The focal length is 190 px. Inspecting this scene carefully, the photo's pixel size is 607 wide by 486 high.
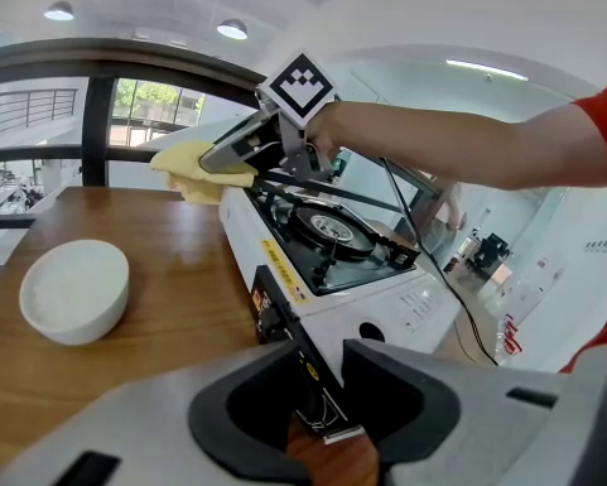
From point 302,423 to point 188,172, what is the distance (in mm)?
300

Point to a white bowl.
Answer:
(76, 292)

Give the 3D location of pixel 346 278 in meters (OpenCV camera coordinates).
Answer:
(0.042, 0.035, 0.183)

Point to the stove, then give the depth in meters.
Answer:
(355, 270), 0.201 meters

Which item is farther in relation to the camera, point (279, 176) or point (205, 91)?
point (279, 176)

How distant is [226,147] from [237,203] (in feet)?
0.238

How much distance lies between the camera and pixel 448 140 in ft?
0.542

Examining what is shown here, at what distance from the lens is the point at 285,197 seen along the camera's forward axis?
285 mm

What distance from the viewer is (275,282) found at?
5.81 inches

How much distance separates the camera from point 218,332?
0.165m

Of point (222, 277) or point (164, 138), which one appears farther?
point (164, 138)

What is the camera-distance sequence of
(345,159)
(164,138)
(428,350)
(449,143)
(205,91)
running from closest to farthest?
(428,350) → (449,143) → (205,91) → (164,138) → (345,159)

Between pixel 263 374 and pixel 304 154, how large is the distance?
0.805 feet

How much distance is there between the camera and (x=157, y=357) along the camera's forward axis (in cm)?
12.4

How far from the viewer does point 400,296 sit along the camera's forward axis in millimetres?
190

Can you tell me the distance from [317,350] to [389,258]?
19.6 cm

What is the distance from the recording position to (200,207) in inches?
13.48

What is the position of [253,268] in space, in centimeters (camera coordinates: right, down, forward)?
(-4.9, 2.4, 18.3)

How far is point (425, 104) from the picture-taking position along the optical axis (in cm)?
273.6
